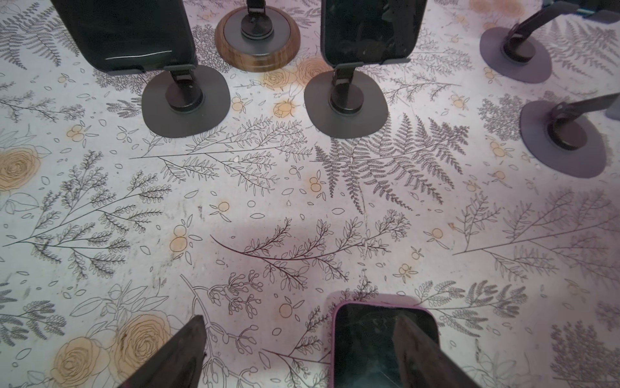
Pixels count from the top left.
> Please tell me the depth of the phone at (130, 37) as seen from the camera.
~14.3 cm
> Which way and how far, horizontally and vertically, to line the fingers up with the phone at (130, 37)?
left 11.0 cm, up 11.5 cm
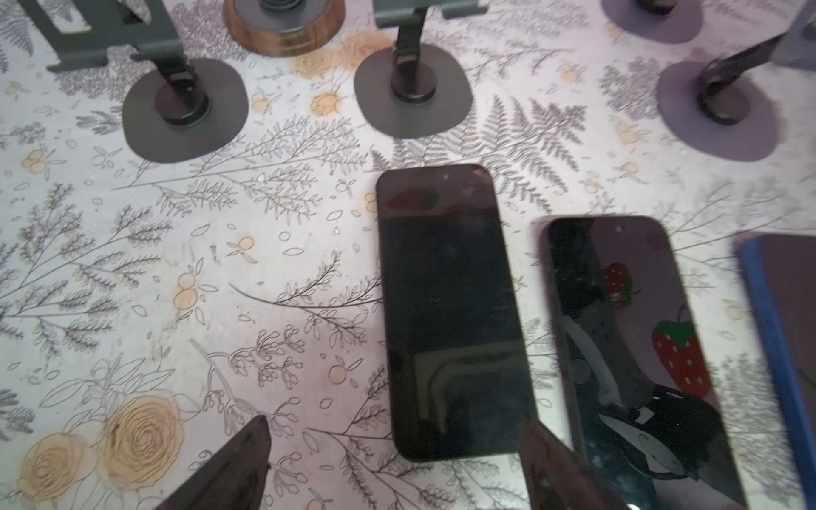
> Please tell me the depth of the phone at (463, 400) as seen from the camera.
~13.9 cm
